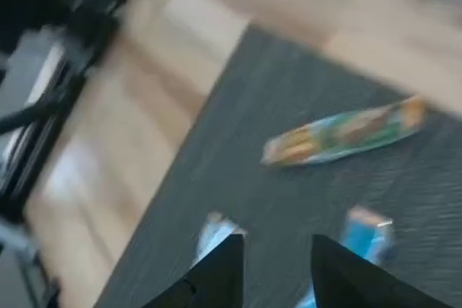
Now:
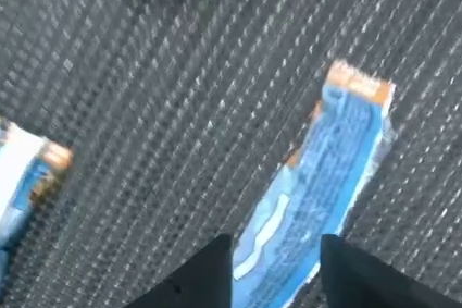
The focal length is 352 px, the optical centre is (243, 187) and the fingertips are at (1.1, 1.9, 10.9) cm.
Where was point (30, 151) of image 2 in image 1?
[230, 231]
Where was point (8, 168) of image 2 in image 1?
[220, 237]
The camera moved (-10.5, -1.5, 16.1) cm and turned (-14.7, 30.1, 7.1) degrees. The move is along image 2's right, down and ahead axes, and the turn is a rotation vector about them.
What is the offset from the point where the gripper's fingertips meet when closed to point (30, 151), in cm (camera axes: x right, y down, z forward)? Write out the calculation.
Same point in image 1: (230, 231)
Lens distortion: small
Corrected for the turn = (230, 231) rotated by (14.7, -30.1, -7.1) degrees = (21, 153)
Disparity in x = 21 - 30 = -9 px, too small to triangulate
Estimated depth: about 15.6 cm
Right of the camera = (x - centre x) * depth / focal length = (30 - 243) * 15.6 / 352 = -9.4 cm
Down from the camera = (y - centre y) * depth / focal length = (151 - 187) * 15.6 / 352 = -1.6 cm
Offset = (right, down, depth) - fingertips = (-9.4, -1.6, 15.6) - (1.1, 1.9, 10.9) = (-10.5, -3.5, 4.7) cm
Is that point where the fingertips would close? no
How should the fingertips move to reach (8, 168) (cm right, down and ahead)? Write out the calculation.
Same point in image 1: (220, 237)
Lens distortion: small
Corrected for the turn = (220, 237) rotated by (14.7, -30.1, -7.1) degrees = (9, 161)
Disparity in y = 161 - 168 = -7 px, too small to triangulate
Estimated depth: about 15.5 cm
Right of the camera: about -10.5 cm
Down from the camera: about -0.8 cm
Offset = (right, down, depth) - fingertips = (-10.5, -0.8, 15.5) - (1.1, 1.9, 10.9) = (-11.6, -2.7, 4.6) cm
Is that point where the fingertips would close? no
